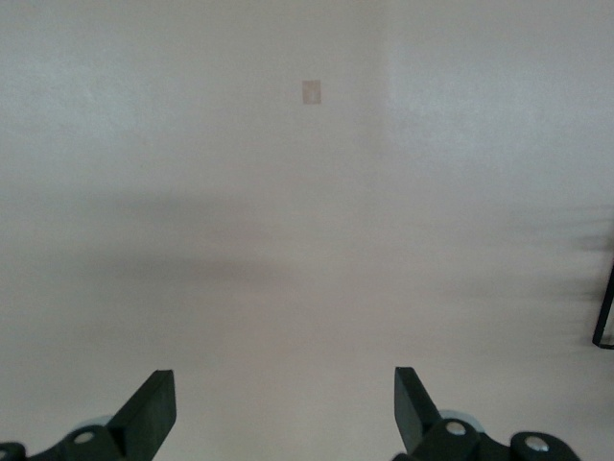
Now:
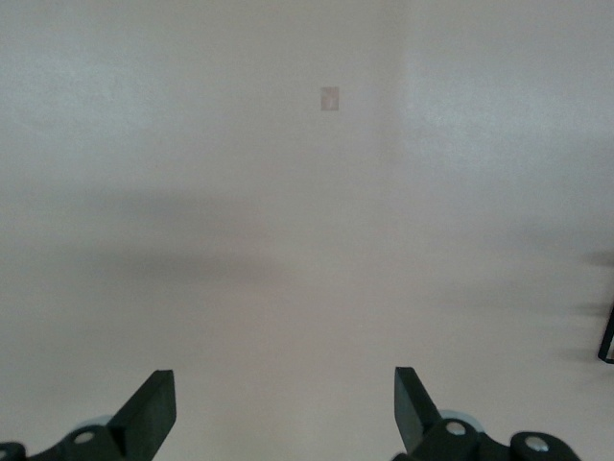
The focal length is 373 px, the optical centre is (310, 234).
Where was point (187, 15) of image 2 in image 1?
[165, 14]
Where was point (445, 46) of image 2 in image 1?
[425, 34]
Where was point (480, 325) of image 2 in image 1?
[472, 314]
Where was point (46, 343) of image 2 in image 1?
[40, 346]
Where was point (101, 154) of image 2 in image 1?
[85, 156]
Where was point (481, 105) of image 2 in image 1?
[464, 92]
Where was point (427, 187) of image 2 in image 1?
[413, 178]
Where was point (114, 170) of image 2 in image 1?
[100, 172]
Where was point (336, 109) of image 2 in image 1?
[318, 102]
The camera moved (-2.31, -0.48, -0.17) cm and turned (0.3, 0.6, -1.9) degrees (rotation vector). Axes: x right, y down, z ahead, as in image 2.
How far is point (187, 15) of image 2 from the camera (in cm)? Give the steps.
Same point in image 1: (165, 14)
Lens distortion: small
Corrected for the turn = (165, 14) rotated by (-0.3, -0.6, 1.9) degrees = (168, 11)
Shift in x = 168 - 187 = -19 px
Pixels from centre = 168 - 310 = -142 px
Depth = (focal length * move right - pixels from centre * move ahead) / shift = (373 * (-2.31) - (-142) * (-0.17)) / (-19) = (-861.63 - 24.14) / (-19) = -885.77 / (-19) = 46.6 cm
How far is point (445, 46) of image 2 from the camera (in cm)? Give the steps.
Same point in image 1: (425, 34)
Lens distortion: small
Corrected for the turn = (425, 34) rotated by (-0.3, -0.6, 1.9) degrees = (427, 41)
Shift in x = 427 - 445 = -18 px
Pixels from centre = 427 - 310 = 117 px
Depth = (focal length * move right - pixels from centre * move ahead) / shift = (373 * (-2.31) - 117 * (-0.17)) / (-18) = (-861.63 - (-19.89)) / (-18) = -841.74 / (-18) = 46.8 cm
